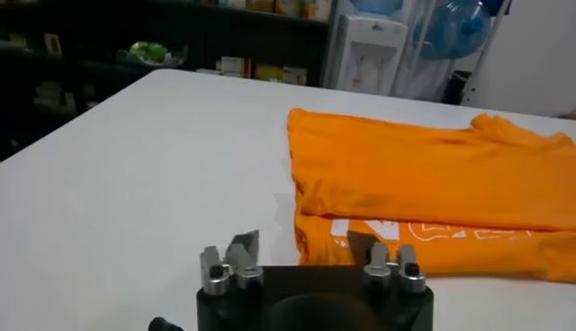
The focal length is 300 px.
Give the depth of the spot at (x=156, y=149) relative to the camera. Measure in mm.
337 millimetres
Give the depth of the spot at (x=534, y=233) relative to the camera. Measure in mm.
282 millimetres
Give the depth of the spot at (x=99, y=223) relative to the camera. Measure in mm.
233 millimetres
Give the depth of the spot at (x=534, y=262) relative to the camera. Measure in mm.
247 millimetres
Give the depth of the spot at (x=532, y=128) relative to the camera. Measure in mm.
572 millimetres
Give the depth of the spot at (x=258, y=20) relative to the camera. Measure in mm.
1738 millimetres
